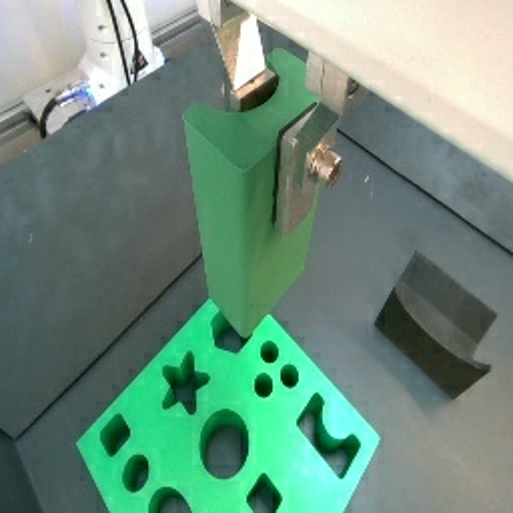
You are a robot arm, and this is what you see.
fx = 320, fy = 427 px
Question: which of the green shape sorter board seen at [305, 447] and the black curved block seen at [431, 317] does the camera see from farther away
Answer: The black curved block.

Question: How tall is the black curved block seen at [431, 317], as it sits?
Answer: About 6.3 cm.

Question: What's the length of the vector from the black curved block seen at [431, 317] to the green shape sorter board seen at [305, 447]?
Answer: About 24.9 cm.

